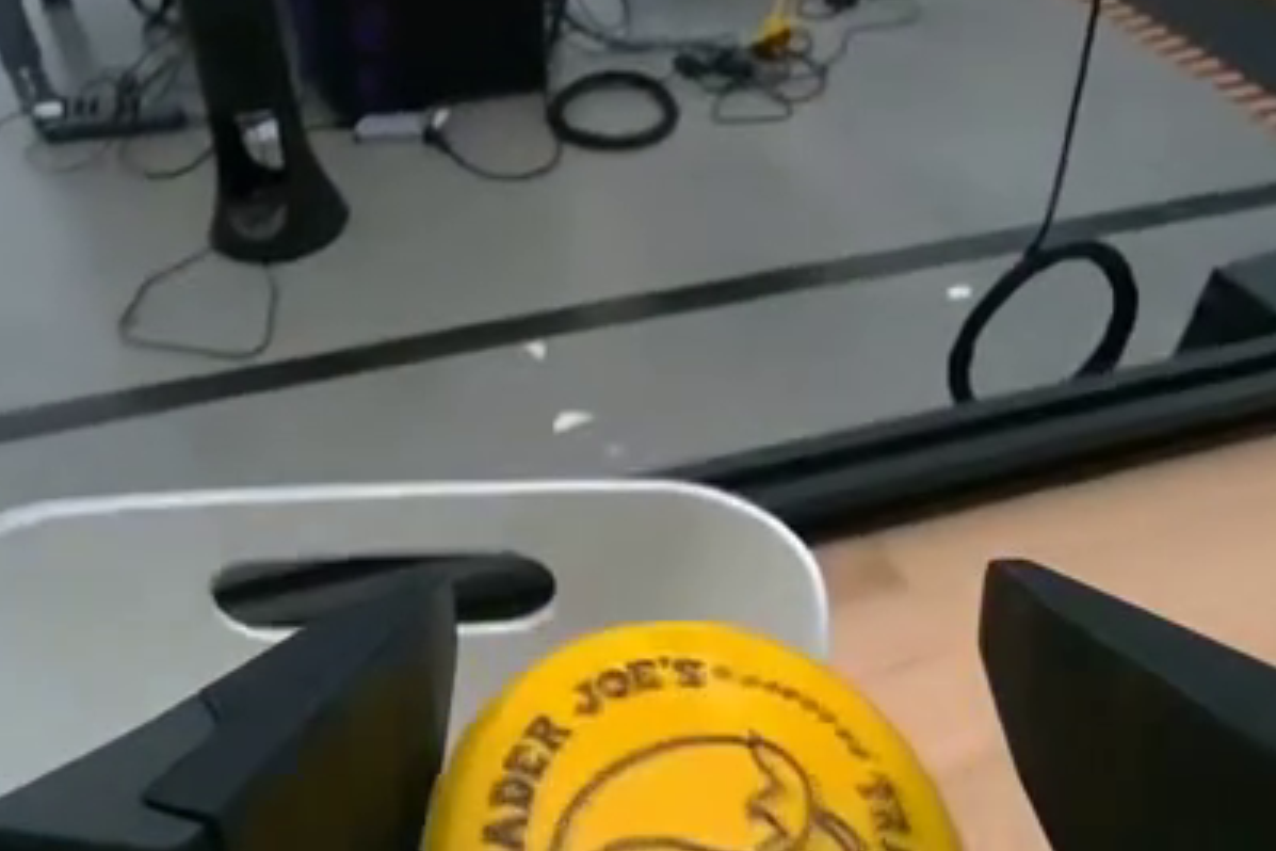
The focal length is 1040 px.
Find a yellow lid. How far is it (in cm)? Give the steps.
Pixel: (692, 849)
Edge pixels: (433, 812), (945, 812)
Size in pixels = 945 - 433 = 512 px
Physical size ≈ 4.3 cm
Depth = focal length * physical size / size in pixels = 1040 * 4.3 / 512 = 8.7 cm
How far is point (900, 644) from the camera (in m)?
0.24
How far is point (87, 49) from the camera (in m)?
2.36
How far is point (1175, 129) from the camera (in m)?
2.12
